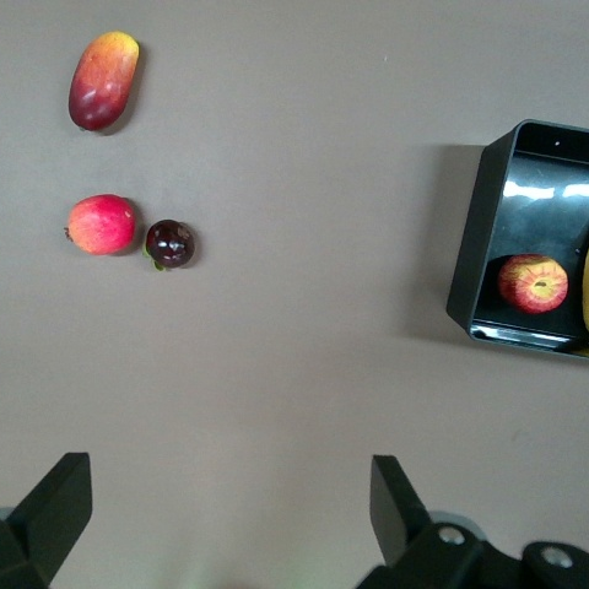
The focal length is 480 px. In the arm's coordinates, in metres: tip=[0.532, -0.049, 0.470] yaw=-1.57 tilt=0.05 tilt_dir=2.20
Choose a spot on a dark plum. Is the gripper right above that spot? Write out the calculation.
Dark plum: pixel (171, 238)
Spot straight below the gripper: (268, 303)
Gap right in the image ~ -0.116 m
Gap up in the image ~ 0.088 m
Image right, in the arm's axes = (cos(yaw), sin(yaw)) = (cos(-1.57), sin(-1.57)) = (0.001, -1.000)
Image up, in the arm's axes = (-sin(yaw), cos(yaw)) = (1.000, 0.001)
Move = gap right * image right + gap up * image up = -0.116 * (0.001, -1.000) + 0.088 * (1.000, 0.001) = (0.088, 0.116) m
New position = tip + move = (0.532, -0.049) + (0.088, 0.116) = (0.620, 0.067) m
Distance to move = sqrt(0.088**2 + 0.116**2) = 0.146 m
Lined up (within 0.02 m)? 0.146 >= 0.02, so no
